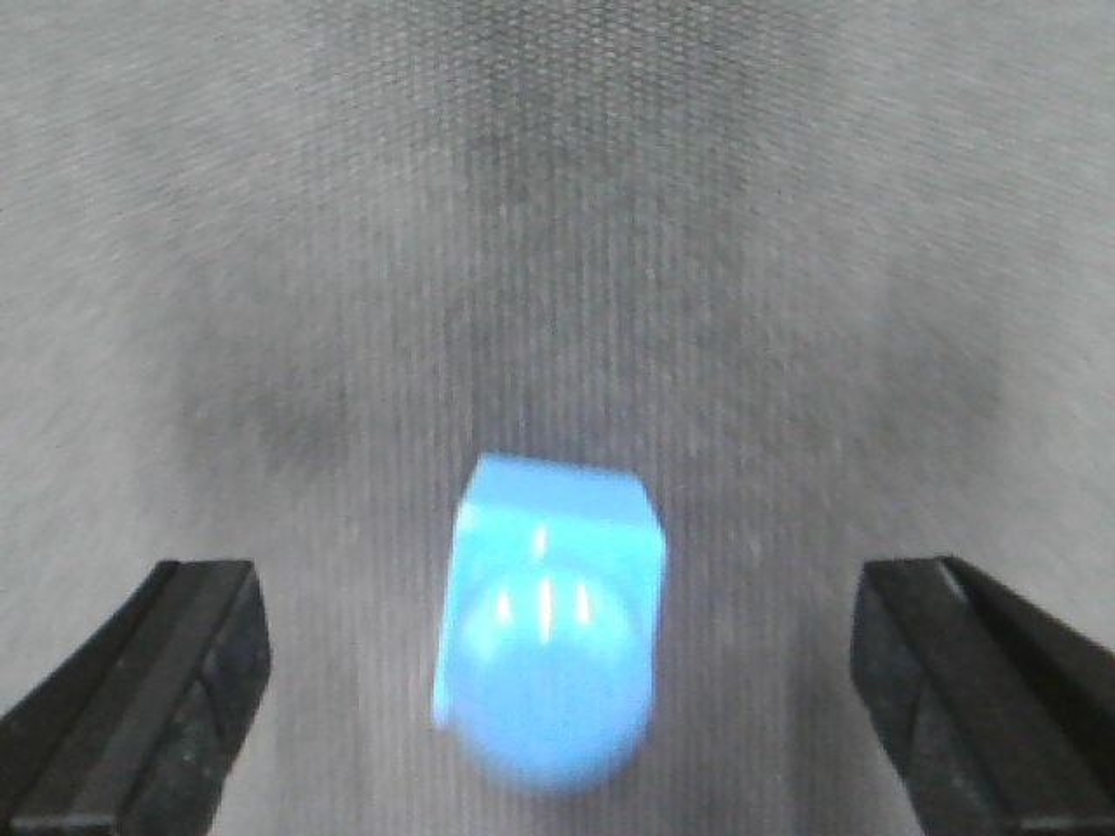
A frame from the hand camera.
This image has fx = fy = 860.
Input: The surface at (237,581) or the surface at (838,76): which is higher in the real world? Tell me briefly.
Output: It's the surface at (237,581).
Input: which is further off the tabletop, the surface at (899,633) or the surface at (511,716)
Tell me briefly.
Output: The surface at (899,633) is higher.
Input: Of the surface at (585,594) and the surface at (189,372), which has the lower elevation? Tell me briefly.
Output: It's the surface at (189,372).
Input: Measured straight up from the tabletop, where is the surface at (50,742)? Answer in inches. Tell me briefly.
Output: Its height is 3.5 inches.
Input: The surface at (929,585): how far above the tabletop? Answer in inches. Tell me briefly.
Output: It's 2.6 inches up.
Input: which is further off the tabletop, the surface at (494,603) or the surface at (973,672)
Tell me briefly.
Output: The surface at (973,672) is higher.
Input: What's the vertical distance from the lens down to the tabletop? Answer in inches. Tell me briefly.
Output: The camera is at 6.4 inches.
